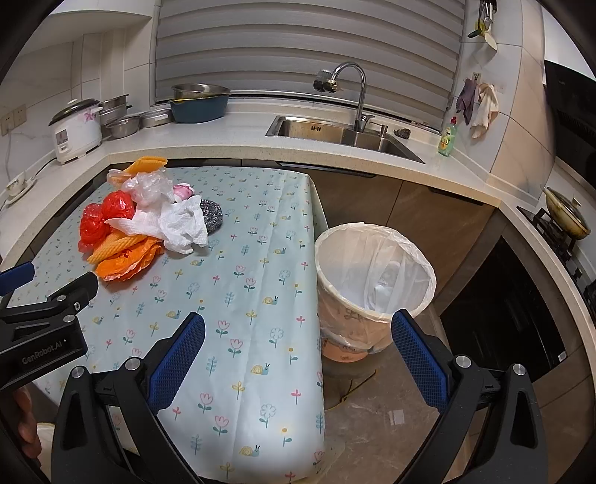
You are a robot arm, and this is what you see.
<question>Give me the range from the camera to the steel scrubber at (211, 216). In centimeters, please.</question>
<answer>It's roughly 38.3 cm from the lens.</answer>
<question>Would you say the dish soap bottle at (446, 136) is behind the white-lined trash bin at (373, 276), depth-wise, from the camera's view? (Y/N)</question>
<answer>Y</answer>
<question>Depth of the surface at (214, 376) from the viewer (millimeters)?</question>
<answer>Roughly 218 mm.</answer>
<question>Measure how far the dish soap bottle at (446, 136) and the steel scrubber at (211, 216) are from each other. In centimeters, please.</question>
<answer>Roughly 114.0 cm in a straight line.</answer>
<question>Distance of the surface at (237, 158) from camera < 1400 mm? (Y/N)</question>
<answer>Y</answer>
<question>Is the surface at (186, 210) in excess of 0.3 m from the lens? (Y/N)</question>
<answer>Y</answer>
